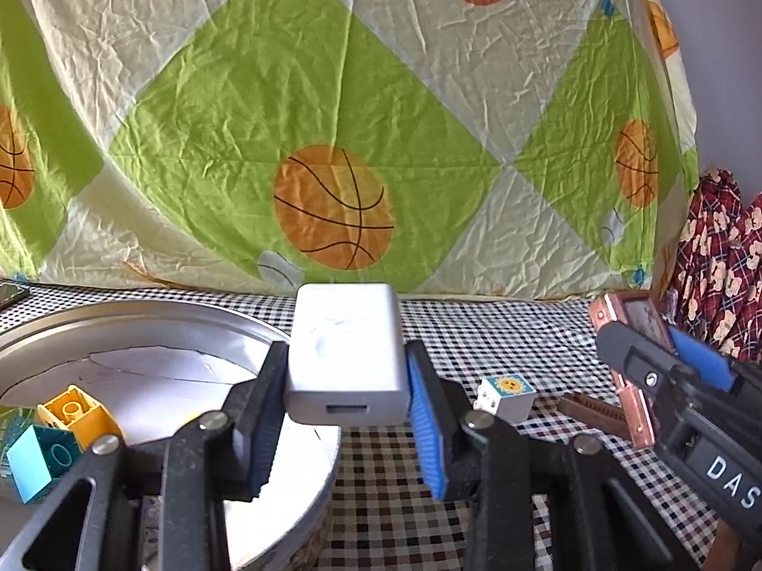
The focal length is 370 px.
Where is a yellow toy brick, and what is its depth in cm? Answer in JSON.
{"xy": [75, 412], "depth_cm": 16.6}
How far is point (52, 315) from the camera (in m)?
0.237
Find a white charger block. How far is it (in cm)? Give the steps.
Location: (345, 357)
Opposite edges: (288, 355), (404, 355)
Apparent size = 404 - 288 = 116 px
Physical size ≈ 3.5 cm
Distance = focal length * physical size / apparent size = 370 * 3.5 / 116 = 11.2 cm
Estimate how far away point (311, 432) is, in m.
0.236
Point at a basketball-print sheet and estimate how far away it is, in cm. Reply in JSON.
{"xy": [215, 68], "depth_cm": 38.4}
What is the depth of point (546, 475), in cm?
6.2
